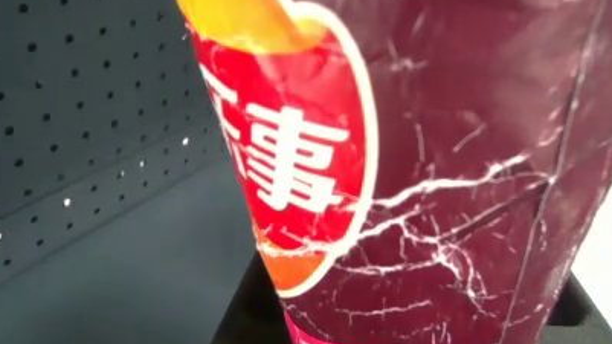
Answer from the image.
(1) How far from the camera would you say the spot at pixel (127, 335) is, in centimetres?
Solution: Approximately 35.8 cm.
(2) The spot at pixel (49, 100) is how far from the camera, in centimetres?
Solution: Approximately 34.9 cm.
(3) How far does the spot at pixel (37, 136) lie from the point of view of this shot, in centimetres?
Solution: Approximately 35.2 cm.
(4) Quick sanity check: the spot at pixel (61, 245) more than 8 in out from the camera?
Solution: Yes.
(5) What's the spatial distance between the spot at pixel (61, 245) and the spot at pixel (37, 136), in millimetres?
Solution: Approximately 98 mm.
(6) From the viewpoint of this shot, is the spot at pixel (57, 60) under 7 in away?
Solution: No.
